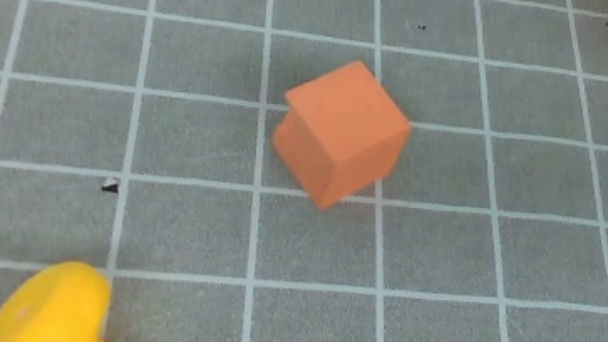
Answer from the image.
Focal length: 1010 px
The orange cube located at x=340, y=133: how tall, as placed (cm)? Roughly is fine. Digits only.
4

